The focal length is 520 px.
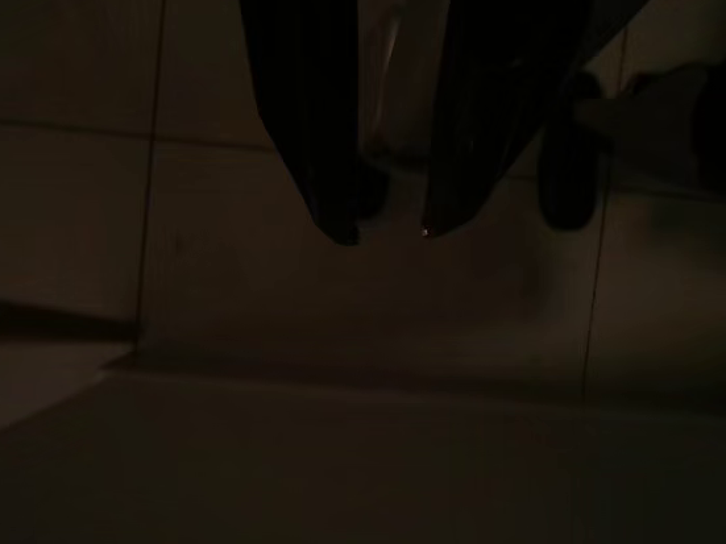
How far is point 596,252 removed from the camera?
0.645 meters

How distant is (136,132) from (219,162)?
0.340 ft

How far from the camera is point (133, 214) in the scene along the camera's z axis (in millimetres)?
606

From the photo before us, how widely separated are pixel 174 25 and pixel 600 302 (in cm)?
61.0

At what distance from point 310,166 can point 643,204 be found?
2.204 feet

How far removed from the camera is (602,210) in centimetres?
64.8

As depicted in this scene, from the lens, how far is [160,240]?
0.608 meters

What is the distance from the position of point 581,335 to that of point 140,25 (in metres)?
0.641

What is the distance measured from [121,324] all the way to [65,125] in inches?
9.60

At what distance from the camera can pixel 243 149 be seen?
61.4 cm

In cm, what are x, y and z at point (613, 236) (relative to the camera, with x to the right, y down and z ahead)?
(30.7, -4.3, 65.1)

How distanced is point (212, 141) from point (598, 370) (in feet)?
1.799

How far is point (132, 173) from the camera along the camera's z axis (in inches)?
23.92

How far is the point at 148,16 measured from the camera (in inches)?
24.06

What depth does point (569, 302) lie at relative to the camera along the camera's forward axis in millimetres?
635

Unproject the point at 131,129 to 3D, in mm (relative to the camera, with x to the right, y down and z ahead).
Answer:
(-273, -167, 609)

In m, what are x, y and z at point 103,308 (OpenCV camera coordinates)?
(-0.306, 0.043, 0.599)

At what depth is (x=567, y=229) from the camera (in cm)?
63.3
